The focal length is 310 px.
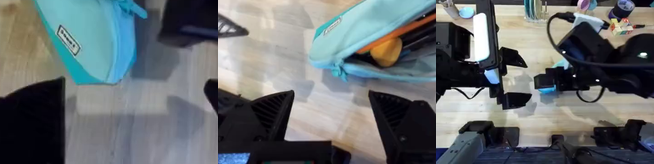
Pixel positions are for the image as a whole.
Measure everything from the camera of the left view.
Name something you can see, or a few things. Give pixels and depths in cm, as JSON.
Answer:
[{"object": "single light-turquoise bag", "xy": [73, 8], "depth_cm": 29.0}]

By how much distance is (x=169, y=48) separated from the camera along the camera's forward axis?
356mm

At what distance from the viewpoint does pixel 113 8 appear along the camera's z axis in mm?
269

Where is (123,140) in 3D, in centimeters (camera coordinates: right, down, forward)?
(1.4, 6.1, 33.4)

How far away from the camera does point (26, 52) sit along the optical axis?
13.71 inches

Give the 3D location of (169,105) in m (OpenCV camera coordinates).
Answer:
(0.063, 0.025, 0.343)

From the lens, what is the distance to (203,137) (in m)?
0.338

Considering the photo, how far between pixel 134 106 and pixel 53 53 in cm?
10.8

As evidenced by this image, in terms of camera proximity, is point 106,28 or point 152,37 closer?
point 106,28

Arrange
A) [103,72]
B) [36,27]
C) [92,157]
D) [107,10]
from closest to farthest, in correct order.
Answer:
[107,10]
[103,72]
[92,157]
[36,27]

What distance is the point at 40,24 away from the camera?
35.6cm

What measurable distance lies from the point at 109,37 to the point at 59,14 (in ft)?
0.204

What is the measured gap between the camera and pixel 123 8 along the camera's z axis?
28.2 cm

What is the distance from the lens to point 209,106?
1.131 ft

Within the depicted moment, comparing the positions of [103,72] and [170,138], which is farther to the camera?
[170,138]

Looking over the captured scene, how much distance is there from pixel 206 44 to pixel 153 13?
6.8 centimetres

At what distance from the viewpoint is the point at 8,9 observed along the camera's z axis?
35.8 centimetres

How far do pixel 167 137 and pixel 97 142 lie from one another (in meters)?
0.072
